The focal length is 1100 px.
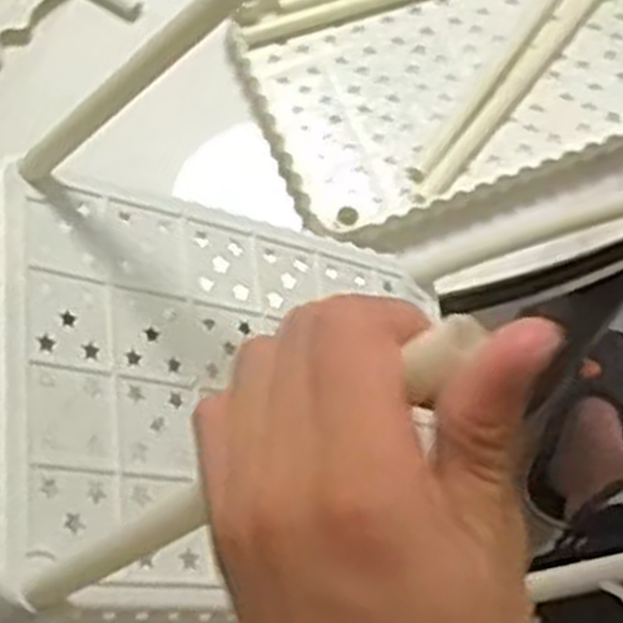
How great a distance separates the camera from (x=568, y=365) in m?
1.42

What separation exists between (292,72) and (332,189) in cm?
10.5

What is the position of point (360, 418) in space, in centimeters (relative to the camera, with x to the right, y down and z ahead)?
(1.1, 2.4, 25.6)

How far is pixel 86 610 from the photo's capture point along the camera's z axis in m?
0.42

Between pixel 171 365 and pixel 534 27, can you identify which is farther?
pixel 534 27

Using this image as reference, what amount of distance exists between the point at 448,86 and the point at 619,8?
0.14 meters

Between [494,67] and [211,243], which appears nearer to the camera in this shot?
[211,243]

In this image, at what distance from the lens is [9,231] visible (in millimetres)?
447

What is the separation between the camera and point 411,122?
0.75 metres

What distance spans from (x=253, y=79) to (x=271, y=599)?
51.4 cm

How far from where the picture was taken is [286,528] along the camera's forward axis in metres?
0.26

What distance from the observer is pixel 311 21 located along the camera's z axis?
766 millimetres

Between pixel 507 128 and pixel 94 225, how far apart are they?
1.190 feet

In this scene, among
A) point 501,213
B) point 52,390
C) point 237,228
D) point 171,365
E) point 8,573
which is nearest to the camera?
point 8,573

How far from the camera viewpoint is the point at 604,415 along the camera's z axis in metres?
1.36

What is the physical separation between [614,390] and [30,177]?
1079 millimetres

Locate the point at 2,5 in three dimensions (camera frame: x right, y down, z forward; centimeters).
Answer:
(-22.2, -22.0, 76.1)

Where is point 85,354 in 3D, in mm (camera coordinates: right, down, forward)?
(-93, 18, 452)

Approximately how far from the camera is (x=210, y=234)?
1.706ft

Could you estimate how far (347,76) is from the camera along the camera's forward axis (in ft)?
2.48

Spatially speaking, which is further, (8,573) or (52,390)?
(52,390)

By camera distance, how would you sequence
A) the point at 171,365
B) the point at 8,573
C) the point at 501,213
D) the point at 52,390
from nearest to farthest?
the point at 8,573, the point at 52,390, the point at 171,365, the point at 501,213

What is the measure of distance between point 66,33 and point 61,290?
1.225 feet
